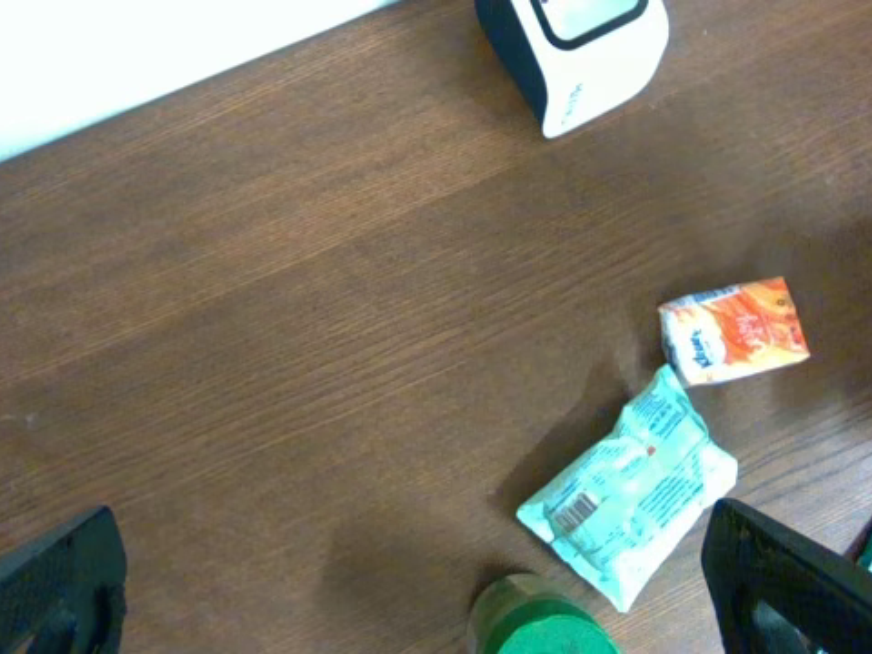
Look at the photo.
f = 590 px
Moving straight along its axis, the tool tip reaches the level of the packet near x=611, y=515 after 0.188 metres.
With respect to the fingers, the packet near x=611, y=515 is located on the right.
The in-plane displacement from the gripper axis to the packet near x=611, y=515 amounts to 0.112 metres right and 0.173 metres down.
